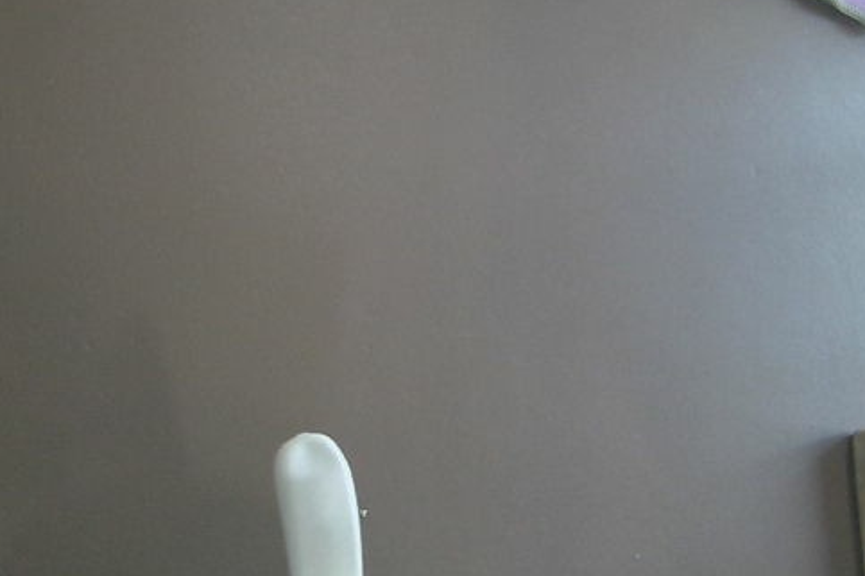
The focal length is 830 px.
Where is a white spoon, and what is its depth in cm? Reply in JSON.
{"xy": [314, 478], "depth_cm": 18.4}
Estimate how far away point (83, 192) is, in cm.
24.8
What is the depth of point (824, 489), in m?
0.354
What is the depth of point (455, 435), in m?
0.282
